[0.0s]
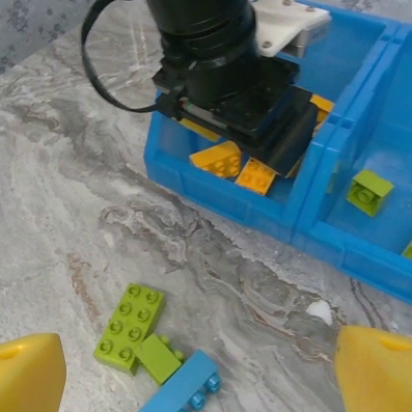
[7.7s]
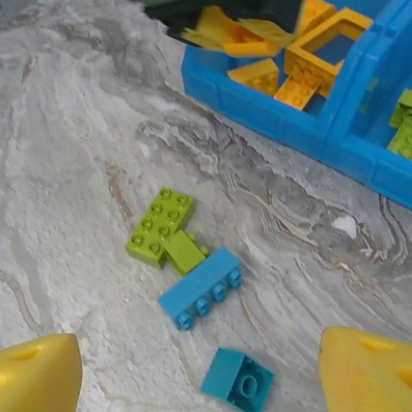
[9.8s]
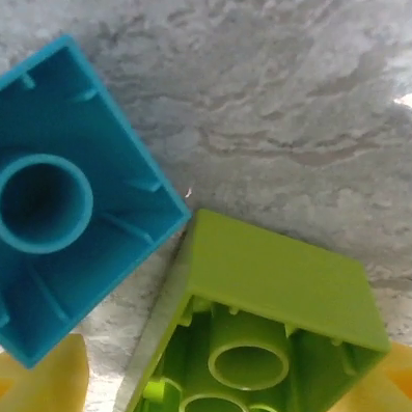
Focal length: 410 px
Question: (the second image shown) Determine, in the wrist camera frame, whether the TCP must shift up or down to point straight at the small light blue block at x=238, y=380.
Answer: Down

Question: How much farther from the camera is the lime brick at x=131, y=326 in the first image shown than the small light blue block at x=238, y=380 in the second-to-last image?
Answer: 2.0 inches

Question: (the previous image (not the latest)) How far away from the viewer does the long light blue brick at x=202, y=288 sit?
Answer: Approx. 11.3 inches

